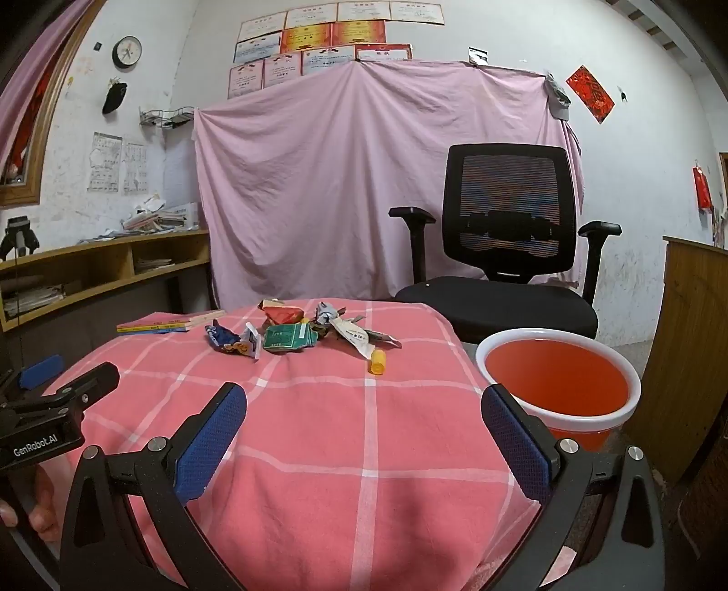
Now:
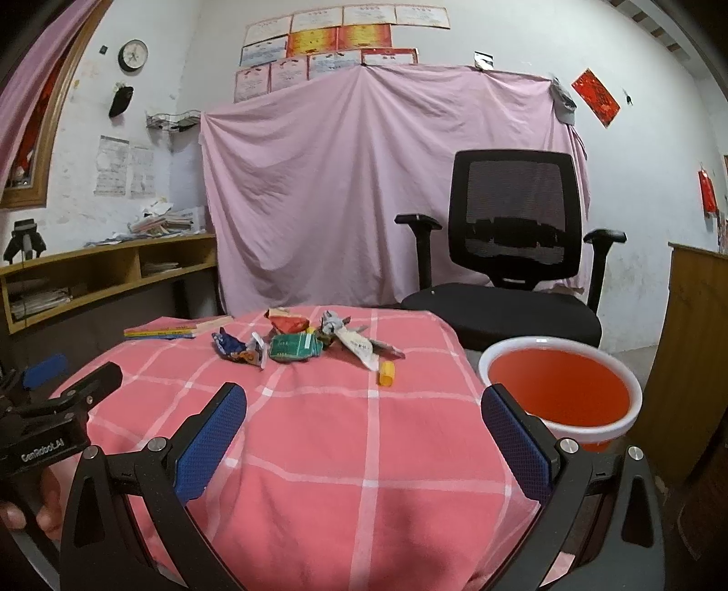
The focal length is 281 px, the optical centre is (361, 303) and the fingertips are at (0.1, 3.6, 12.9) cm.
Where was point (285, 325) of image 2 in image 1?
[279, 316]
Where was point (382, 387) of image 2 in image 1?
[377, 376]
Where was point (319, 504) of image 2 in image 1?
[316, 496]
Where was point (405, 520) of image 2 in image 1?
[408, 512]
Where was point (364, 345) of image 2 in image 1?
[359, 335]
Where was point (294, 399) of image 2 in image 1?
[289, 390]
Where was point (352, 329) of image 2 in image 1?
[348, 320]
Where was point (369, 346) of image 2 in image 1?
[365, 336]
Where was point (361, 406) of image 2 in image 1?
[358, 395]
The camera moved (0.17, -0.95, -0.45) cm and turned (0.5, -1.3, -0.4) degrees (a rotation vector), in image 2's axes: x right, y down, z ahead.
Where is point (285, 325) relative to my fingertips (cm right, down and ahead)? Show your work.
Same point in image 1: (279, 316)
Lens distortion: small
Corrected for the turn = (279, 316) rotated by (-0.5, 1.3, 0.4) degrees = (286, 318)
Parallax in y = 318 - 325 = -7 px, too small to triangulate
Depth by eye ≈ 35.6 cm
Right of the camera ≈ -10.0 cm
Down from the camera ≈ 2.9 cm
From the fingertips = (right, down, depth) - fingertips = (-10.0, 2.9, 35.6) - (0.1, 3.6, 12.9) = (-10.1, -0.7, 22.7) cm
Between the fingers? no
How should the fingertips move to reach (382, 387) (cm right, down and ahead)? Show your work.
Same point in image 1: (377, 376)
Lens distortion: small
Corrected for the turn = (377, 376) rotated by (-0.5, 1.3, 0.4) degrees = (383, 379)
Parallax in y = 379 - 387 = -8 px, too small to triangulate
Depth by eye ≈ 25.8 cm
Right of the camera ≈ 2.0 cm
Down from the camera ≈ 8.0 cm
From the fingertips = (right, down, depth) - fingertips = (2.0, 8.0, 25.8) - (0.1, 3.6, 12.9) = (1.9, 4.4, 12.9) cm
Between the fingers? no
